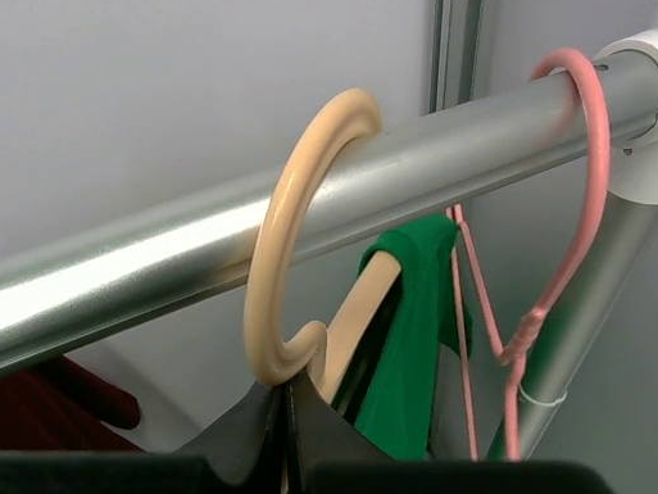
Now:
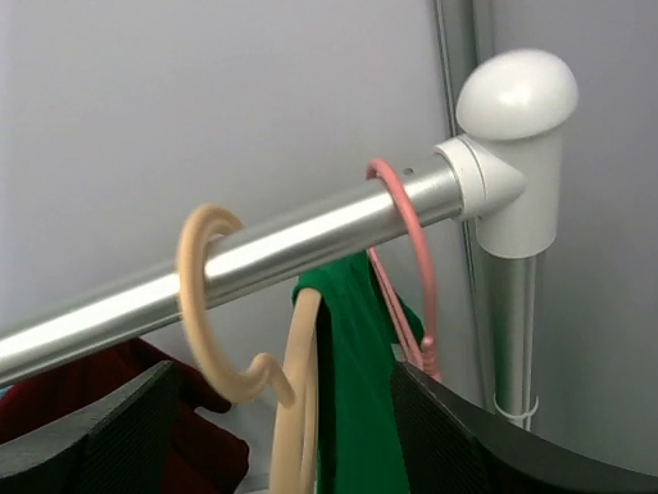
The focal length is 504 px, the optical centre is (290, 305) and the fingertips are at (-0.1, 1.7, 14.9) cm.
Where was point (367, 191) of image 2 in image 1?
[541, 94]
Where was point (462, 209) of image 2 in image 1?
[657, 124]
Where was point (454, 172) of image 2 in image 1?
out of view
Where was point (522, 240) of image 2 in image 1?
out of view
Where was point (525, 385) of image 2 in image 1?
[568, 369]
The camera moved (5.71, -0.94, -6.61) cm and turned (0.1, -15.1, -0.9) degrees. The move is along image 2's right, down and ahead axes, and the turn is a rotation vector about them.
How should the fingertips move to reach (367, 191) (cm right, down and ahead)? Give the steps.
Match in image 1: (541, 94)
Lens distortion: small
With the camera's turn undone = (541, 94) rotated by (-0.1, 15.1, 0.9) degrees = (741, 59)
Disparity in x = 741 − 367 = 374 px
Pixels from centre = 741 − 290 = 451 px
Depth = (focal length × move right − pixels from centre × move ahead) ÷ disparity = (504 × 5.71 − 451 × (-6.61)) ÷ 374 = (2877.84 − (-2981.11)) ÷ 374 = 5858.95 ÷ 374 = 15.7 cm
Right of the camera = (x − centre x) × depth ÷ focal length = (367 − 290) × 15.7 ÷ 504 = 2.4 cm
Down from the camera = (y − centre y) × depth ÷ focal length = (191 − 305) × 15.7 ÷ 504 = -3.6 cm
Offset = (right, down, depth) − fingertips = (2.4, -3.6, 15.7) − (-0.1, 1.7, 14.9) = (2.5, -5.3, 0.8) cm
Between the fingers? no
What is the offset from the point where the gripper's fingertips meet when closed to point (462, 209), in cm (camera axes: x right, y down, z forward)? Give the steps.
Match in image 1: (657, 124)
Lens distortion: small
With the camera's turn undone = (657, 124) rotated by (-0.1, 15.1, 0.9) degrees = (920, 81)
Disparity in x = 920 − 462 = 458 px
Pixels from centre = 920 − 290 = 630 px
Depth = (focal length × move right − pixels from centre × move ahead) ÷ disparity = (504 × 5.71 − 630 × (-6.61)) ÷ 458 = (2877.84 − (-4164.3)) ÷ 458 = 7042.14 ÷ 458 = 15.4 cm
Right of the camera = (x − centre x) × depth ÷ focal length = (462 − 290) × 15.4 ÷ 504 = 5.3 cm
Down from the camera = (y − centre y) × depth ÷ focal length = (209 − 305) × 15.4 ÷ 504 = -2.9 cm
Offset = (right, down, depth) − fingertips = (5.3, -2.9, 15.4) − (-0.1, 1.7, 14.9) = (5.4, -4.6, 0.5) cm
Between the fingers? no
